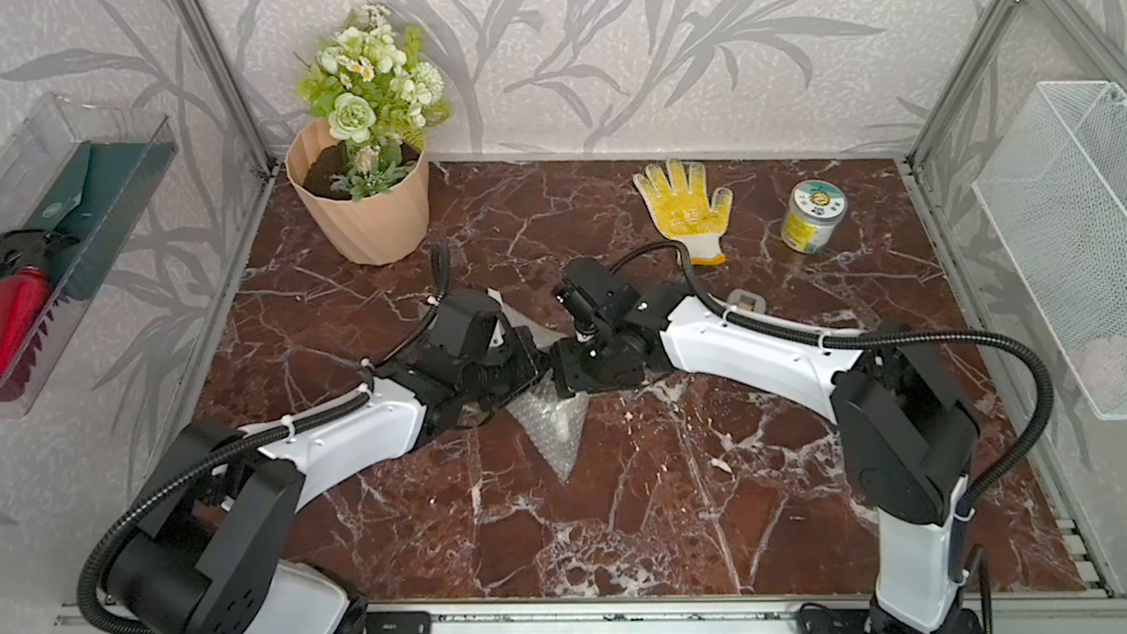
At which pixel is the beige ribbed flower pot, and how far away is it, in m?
(384, 230), 0.983 m
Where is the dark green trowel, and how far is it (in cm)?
(91, 200), 74.6 cm
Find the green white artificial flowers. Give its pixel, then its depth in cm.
(369, 79), 91.7 cm
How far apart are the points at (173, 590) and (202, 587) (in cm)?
1.8
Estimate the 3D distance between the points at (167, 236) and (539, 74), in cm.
61.3
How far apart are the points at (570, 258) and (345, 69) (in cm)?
43.7
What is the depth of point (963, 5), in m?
1.04
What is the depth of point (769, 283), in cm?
106.7
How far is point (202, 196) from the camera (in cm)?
108.6
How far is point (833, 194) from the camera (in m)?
1.07
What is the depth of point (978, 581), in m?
0.75
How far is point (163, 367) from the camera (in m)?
0.99
